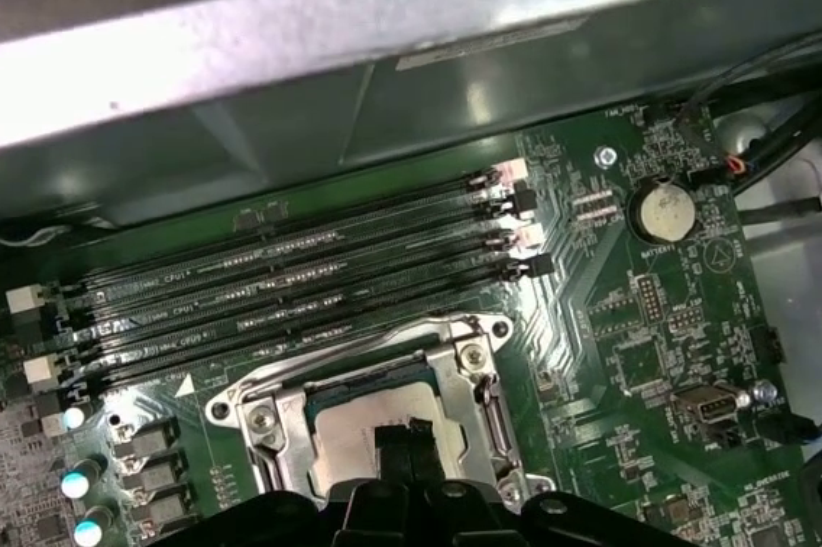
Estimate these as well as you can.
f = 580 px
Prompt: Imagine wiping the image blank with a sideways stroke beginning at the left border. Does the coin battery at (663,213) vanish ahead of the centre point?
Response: no

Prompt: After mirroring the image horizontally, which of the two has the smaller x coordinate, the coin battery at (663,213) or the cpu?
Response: the coin battery

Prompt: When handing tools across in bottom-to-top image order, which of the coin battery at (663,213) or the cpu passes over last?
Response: the coin battery

